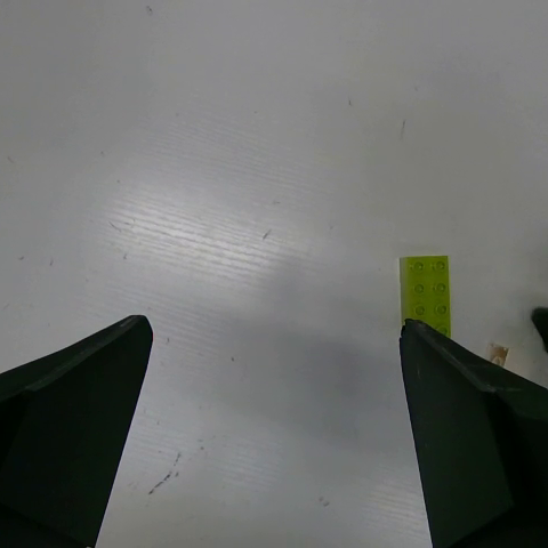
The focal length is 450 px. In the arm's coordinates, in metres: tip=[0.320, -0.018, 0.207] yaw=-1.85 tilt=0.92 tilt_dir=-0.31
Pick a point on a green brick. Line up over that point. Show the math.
Green brick: at (425, 274)
Where the gripper would land: (269, 308)
Error right in the picture ≈ 0.114 m
Error up in the picture ≈ 0.026 m
Picture right, in the arm's axes = (cos(yaw), sin(yaw)) = (cos(-1.85), sin(-1.85)) = (-0.276, -0.961)
Picture up, in the arm's axes = (-sin(yaw), cos(yaw)) = (0.961, -0.276)
Move = error right × picture right + error up × picture up = 0.114 × (-0.276, -0.961) + 0.026 × (0.961, -0.276) = (-0.006, -0.117) m
Goal = tip + move = (0.320, -0.018) + (-0.006, -0.117) = (0.314, -0.135) m
Distance to move = √((-0.006)² + (-0.117)²) = 0.117 m
Lined up already (within 0.02 m)? 0.117 ≥ 0.02, so no
